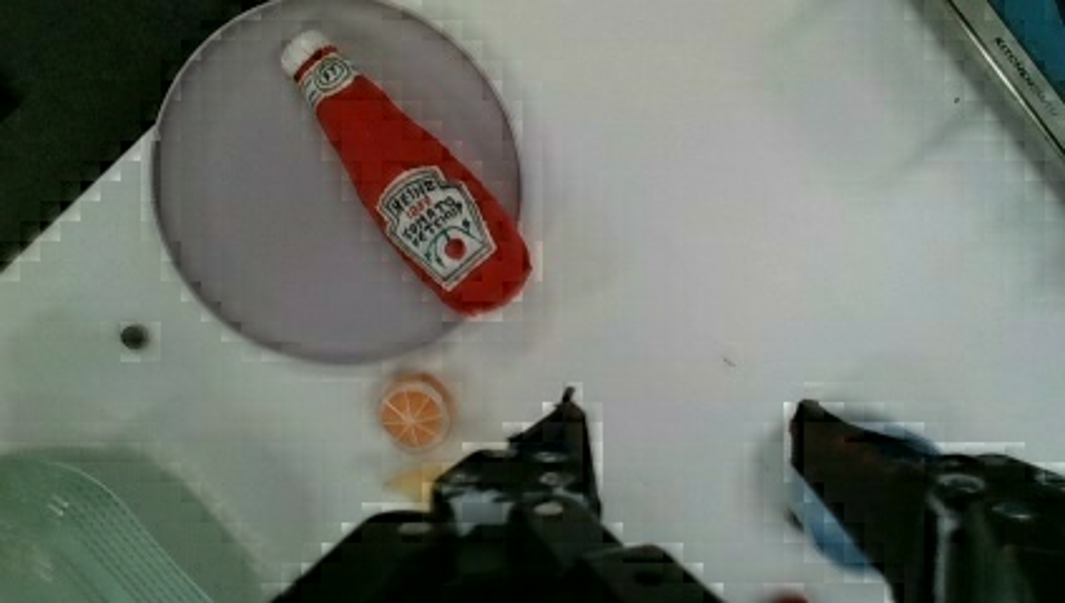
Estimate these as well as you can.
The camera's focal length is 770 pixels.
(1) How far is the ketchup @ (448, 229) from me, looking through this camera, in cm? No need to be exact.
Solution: 47 centimeters
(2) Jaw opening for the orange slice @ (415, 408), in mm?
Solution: 47 millimeters
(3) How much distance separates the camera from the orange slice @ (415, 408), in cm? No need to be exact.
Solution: 52 centimeters
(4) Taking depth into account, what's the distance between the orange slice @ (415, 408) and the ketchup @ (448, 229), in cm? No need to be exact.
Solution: 13 centimeters
